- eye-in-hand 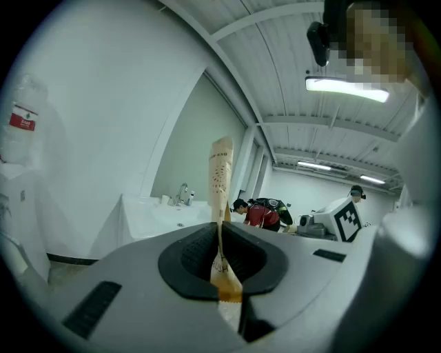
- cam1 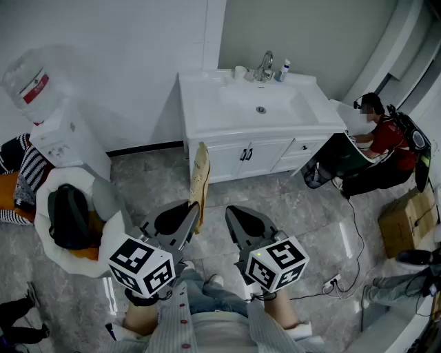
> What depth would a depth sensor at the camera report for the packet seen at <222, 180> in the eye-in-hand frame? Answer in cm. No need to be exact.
12
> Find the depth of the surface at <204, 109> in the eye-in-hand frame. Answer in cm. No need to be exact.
129
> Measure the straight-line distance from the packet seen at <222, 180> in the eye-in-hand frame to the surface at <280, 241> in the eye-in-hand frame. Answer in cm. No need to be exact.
8
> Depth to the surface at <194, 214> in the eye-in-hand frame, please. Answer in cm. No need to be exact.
111
